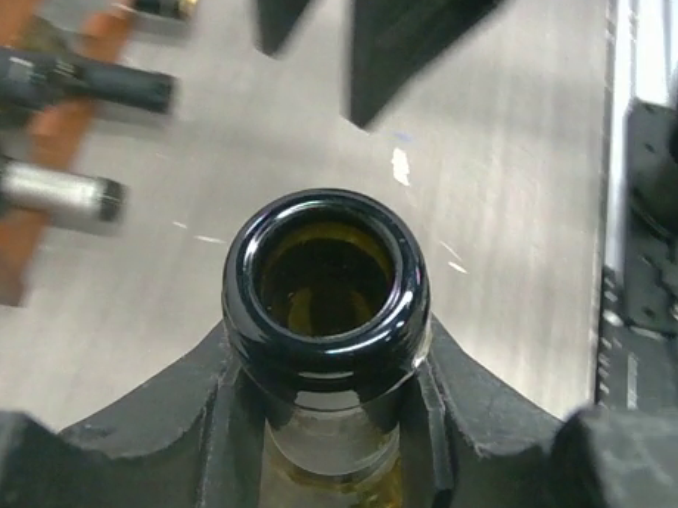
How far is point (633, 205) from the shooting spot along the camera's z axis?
1.496 feet

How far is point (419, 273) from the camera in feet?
0.316

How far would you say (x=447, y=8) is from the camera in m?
0.247

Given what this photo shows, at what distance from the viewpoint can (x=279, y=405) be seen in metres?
0.085

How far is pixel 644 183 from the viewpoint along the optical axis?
45.7 cm

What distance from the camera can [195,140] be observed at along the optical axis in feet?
1.565

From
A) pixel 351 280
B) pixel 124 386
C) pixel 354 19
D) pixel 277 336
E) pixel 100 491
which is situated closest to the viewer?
pixel 100 491

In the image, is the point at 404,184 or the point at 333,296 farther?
the point at 404,184

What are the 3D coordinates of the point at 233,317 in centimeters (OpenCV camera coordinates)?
(-1.5, 0.9, 9.4)

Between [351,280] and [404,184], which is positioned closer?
[351,280]

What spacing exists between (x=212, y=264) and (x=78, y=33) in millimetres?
205

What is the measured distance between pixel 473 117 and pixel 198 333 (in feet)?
0.885

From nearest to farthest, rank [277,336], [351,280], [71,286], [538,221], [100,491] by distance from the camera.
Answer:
[100,491] < [277,336] < [351,280] < [71,286] < [538,221]

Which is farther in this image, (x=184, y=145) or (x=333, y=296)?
(x=184, y=145)

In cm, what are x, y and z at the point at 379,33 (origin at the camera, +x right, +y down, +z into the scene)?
(1.5, -8.4, 23.9)

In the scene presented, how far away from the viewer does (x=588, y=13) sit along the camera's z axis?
567 millimetres

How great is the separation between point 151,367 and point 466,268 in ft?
0.710

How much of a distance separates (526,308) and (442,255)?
6.6 cm

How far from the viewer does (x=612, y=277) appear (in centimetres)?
43.7

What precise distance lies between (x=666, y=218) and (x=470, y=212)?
0.133 m

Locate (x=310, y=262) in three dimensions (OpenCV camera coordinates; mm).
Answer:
(-5, 1, 111)

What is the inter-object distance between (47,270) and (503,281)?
305 millimetres

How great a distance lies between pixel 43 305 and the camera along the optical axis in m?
0.410
